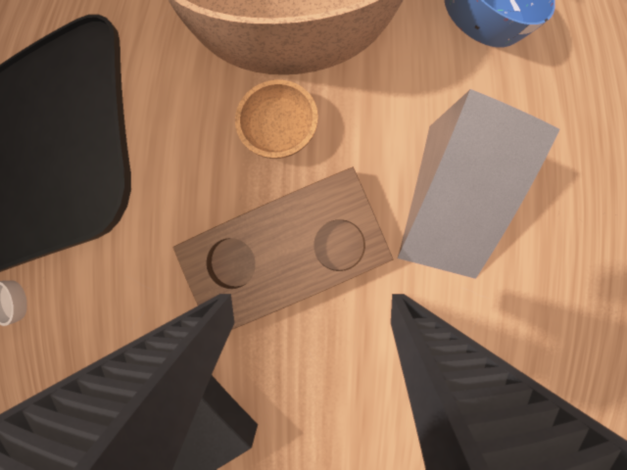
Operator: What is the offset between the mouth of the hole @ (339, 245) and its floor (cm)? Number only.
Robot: 0.7
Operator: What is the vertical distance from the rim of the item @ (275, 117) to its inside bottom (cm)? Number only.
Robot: 1.3
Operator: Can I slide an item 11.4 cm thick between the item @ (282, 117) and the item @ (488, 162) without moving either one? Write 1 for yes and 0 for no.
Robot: 0
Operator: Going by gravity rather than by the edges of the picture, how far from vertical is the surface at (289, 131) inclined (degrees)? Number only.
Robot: 90
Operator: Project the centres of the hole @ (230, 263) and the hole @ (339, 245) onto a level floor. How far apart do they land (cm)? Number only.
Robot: 6.5
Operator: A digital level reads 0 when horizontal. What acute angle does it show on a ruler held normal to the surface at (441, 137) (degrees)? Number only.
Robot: 0
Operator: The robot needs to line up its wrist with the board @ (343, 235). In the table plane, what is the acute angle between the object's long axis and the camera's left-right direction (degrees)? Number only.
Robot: 24
